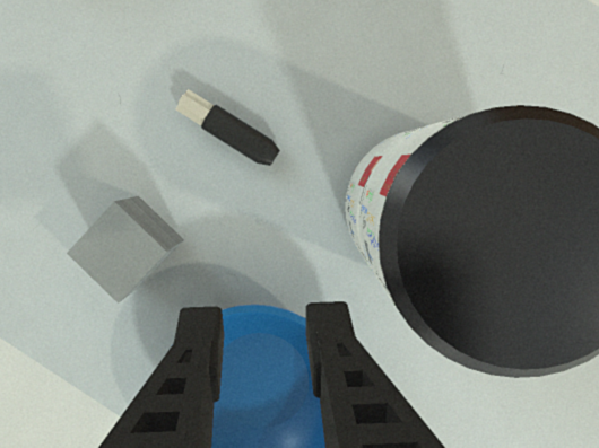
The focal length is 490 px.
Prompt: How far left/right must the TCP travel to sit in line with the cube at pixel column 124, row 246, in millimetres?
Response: left by 60 millimetres

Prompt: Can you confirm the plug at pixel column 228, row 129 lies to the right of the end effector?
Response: no

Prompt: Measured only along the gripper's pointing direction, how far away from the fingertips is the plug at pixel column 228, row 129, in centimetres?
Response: about 13.2 centimetres

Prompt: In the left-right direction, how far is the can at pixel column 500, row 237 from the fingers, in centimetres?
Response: right by 6.2 centimetres

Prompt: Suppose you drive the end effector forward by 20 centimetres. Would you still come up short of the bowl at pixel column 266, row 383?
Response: no

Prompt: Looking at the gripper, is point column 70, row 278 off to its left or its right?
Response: left

